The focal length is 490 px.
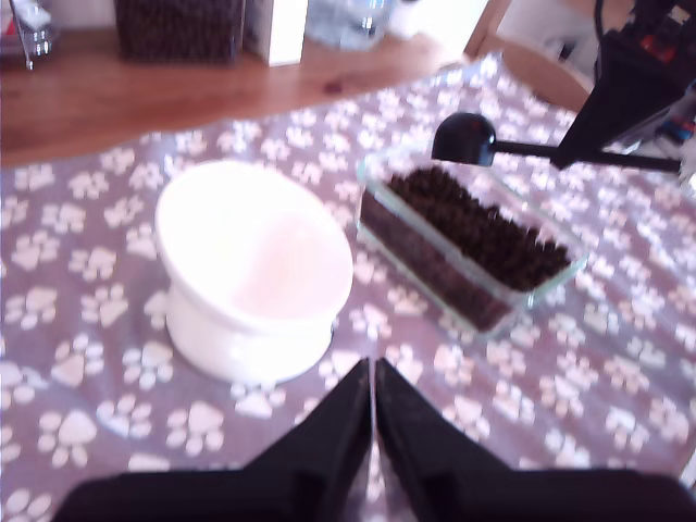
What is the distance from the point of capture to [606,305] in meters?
0.45

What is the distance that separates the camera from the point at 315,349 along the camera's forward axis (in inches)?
13.15

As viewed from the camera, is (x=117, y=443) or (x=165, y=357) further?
(x=165, y=357)

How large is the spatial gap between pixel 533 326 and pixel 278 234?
0.735 ft

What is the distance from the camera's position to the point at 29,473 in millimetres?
257

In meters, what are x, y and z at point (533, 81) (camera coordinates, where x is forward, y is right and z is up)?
(0.845, 0.304, 0.317)

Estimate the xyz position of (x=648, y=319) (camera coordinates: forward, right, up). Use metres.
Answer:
(0.450, 0.267, -0.048)

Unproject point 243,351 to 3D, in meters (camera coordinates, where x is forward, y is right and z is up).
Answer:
(0.299, -0.068, -0.052)

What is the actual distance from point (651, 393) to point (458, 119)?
0.26 m

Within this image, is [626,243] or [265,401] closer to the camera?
[265,401]

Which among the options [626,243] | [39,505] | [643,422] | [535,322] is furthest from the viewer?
[626,243]

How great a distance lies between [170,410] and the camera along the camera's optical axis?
297 mm

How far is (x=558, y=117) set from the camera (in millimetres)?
717

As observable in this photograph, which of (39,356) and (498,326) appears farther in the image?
(498,326)

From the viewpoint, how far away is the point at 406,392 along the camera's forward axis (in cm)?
10.8

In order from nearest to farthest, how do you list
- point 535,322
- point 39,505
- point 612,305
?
point 39,505 < point 535,322 < point 612,305

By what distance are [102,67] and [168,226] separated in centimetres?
38.7

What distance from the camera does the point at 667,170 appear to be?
1.033 feet

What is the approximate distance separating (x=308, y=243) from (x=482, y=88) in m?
0.51

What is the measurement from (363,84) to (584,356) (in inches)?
18.06

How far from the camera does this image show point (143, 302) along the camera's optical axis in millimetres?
345

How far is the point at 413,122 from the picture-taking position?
622 millimetres

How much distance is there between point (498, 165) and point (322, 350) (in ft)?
1.19
